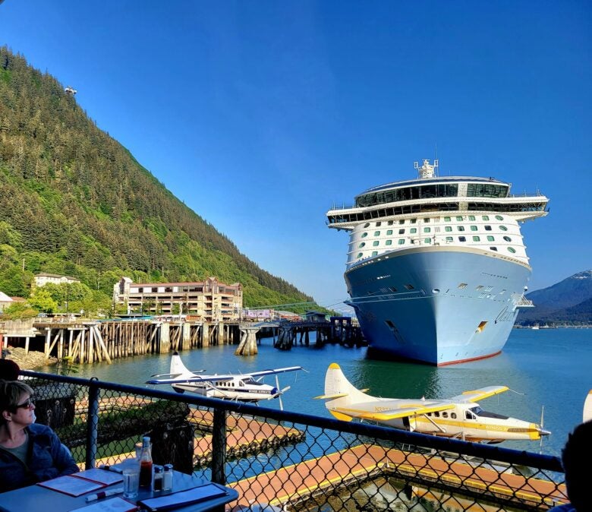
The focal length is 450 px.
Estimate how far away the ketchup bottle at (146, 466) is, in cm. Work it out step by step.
Edges: (147, 435), (145, 488)
Actual size ≈ 31.3 cm
Size in pixels = √((147 - 145)² + (488 - 435)²) = 53 px
Distance = focal length × actual size / size in pixels = 450 × 31.3 / 53 = 265.8 cm
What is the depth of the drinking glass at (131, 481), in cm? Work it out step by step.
Edges: (130, 465), (130, 499)
Actual size ≈ 19.4 cm
Size in pixels = 499 - 465 = 34 px
Distance = focal length × actual size / size in pixels = 450 × 19.4 / 34 = 256.8 cm
